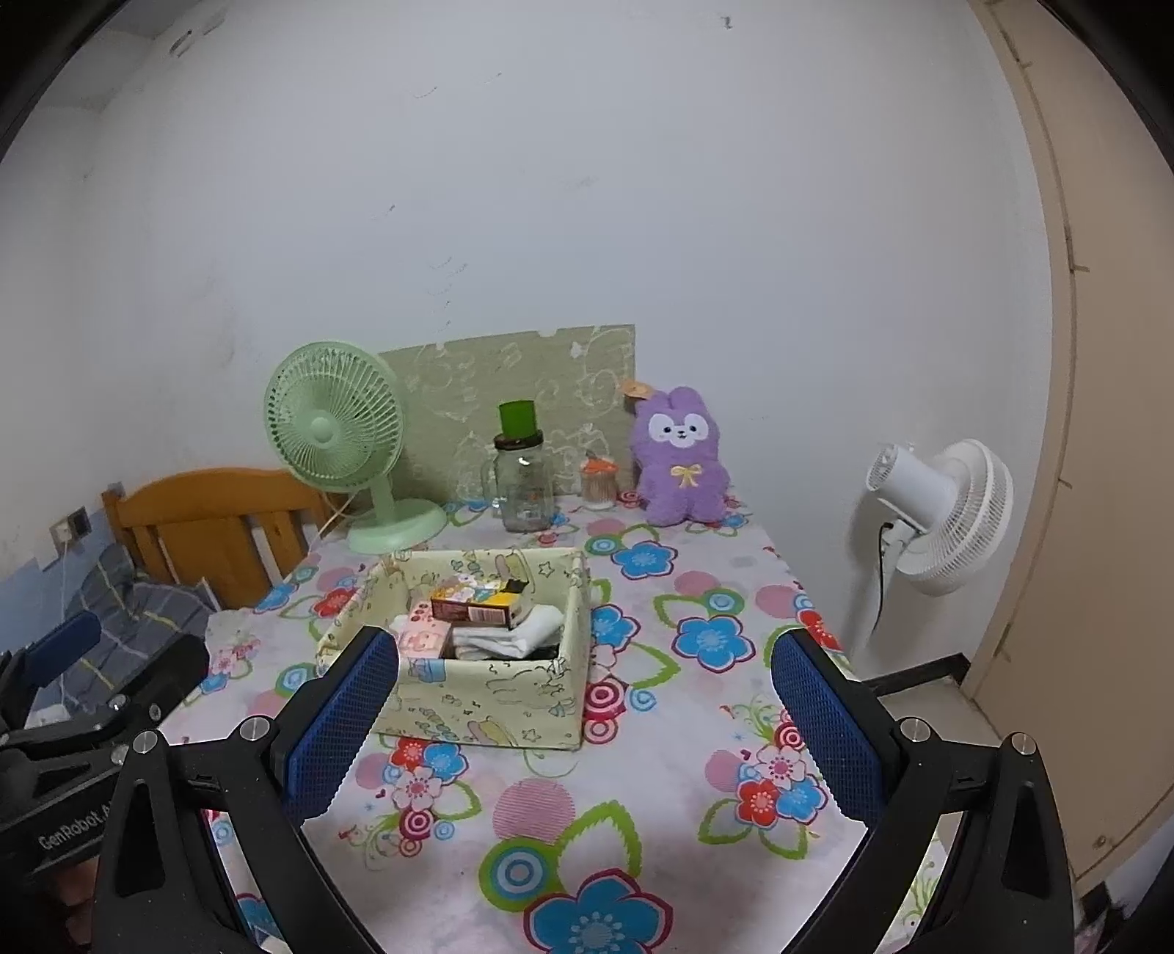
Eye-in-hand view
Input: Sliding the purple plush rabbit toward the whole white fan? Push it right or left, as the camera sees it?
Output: right
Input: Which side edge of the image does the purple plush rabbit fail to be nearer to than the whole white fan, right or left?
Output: right
